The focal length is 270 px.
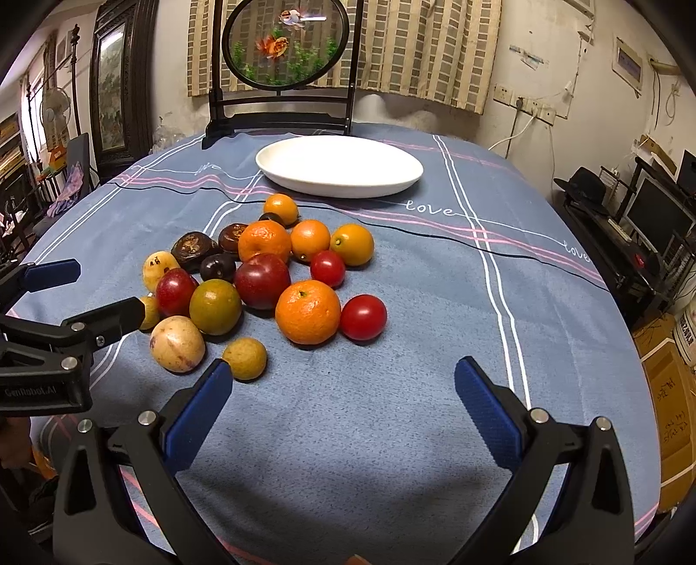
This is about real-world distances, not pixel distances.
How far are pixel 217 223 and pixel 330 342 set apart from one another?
195 mm

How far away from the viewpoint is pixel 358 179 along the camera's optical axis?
1.230 feet

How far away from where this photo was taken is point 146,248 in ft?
0.779

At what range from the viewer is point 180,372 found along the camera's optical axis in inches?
5.78

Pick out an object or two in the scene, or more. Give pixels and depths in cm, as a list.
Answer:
- white plate (339,167): 40.4 cm
- red tomato (363,316): 17.2 cm
- small yellow-green fruit (246,359): 14.4 cm

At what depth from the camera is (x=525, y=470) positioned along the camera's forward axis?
0.042m

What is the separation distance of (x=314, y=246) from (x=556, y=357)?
0.236 m

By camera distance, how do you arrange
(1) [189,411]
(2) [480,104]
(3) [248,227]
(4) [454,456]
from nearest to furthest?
(1) [189,411] → (4) [454,456] → (3) [248,227] → (2) [480,104]

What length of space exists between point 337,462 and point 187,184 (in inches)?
16.70

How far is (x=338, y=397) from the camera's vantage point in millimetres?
153

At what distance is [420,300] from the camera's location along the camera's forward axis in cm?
21.5

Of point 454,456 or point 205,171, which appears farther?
point 205,171

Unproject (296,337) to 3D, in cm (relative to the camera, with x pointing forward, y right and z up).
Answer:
(16.6, -3.1, -3.4)

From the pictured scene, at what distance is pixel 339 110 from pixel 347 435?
1275 mm

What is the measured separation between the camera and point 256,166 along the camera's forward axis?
401 mm

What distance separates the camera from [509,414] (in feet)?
0.212

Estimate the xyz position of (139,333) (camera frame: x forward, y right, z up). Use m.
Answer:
(0.164, -0.162, -0.039)

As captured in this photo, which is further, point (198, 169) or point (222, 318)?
point (198, 169)
